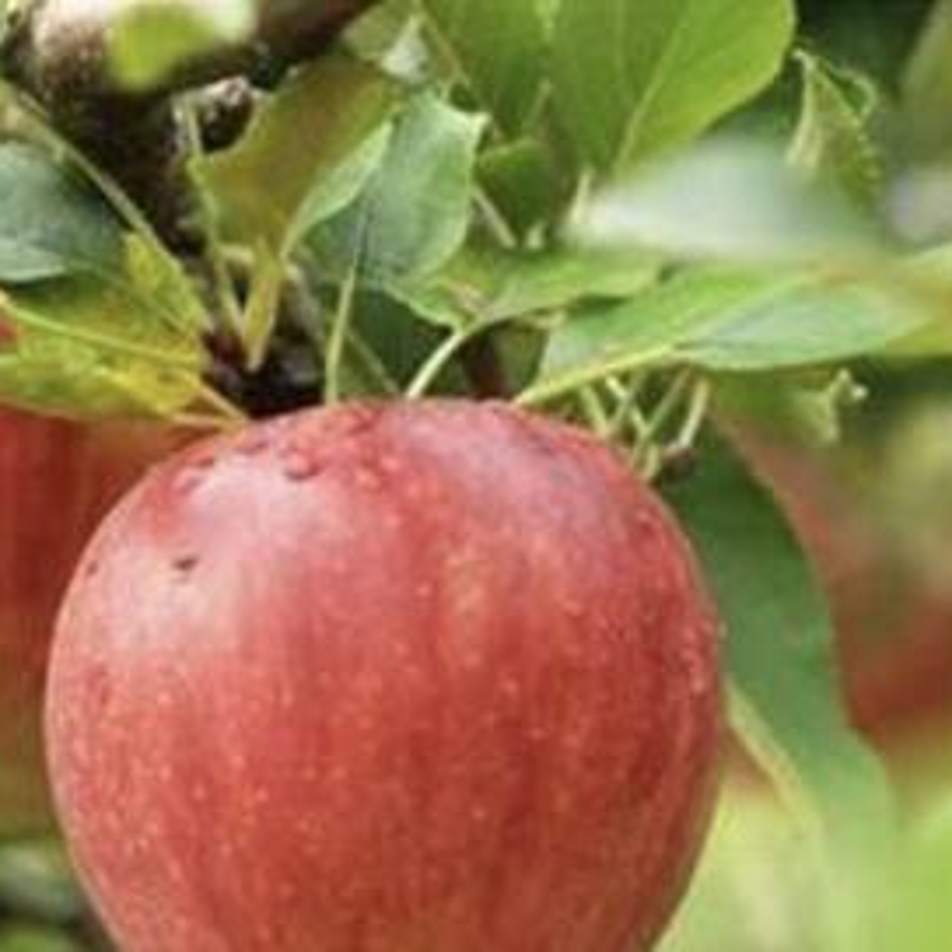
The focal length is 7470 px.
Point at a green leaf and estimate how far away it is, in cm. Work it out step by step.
Position in the image: (782, 656)
Edges: (705, 453), (859, 852)
Apparent span = sqrt((859 - 705)**2 + (852 - 453)**2) = 428 px
Physical span ~ 5.7 cm
Distance = focal length * physical span / apparent span = 7470 * 5.7 / 428 = 99.5 cm
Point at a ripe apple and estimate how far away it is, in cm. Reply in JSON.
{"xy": [383, 729], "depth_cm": 89.5}
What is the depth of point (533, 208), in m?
0.95
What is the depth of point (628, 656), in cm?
90.4
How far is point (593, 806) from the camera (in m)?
0.90
